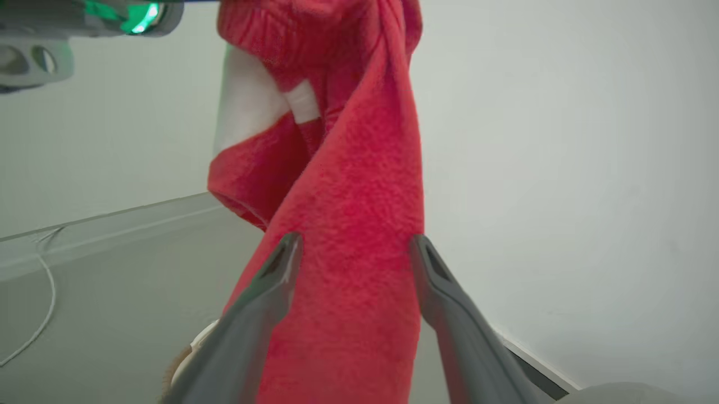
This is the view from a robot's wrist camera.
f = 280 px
pixel (636, 336) camera distance (centimeters) = 41.5
range to pixel (554, 91) (centimeters) = 44.3
direct distance pixel (515, 119)–pixel (636, 336) (centimeters) = 40.8
pixel (484, 151) ↔ pixel (554, 91) distance (centimeters) = 14.0
Distance (pixel (585, 250), pixel (605, 48)) (centimeters) = 32.2
depth of pixel (599, 363) (centimeters) = 44.9
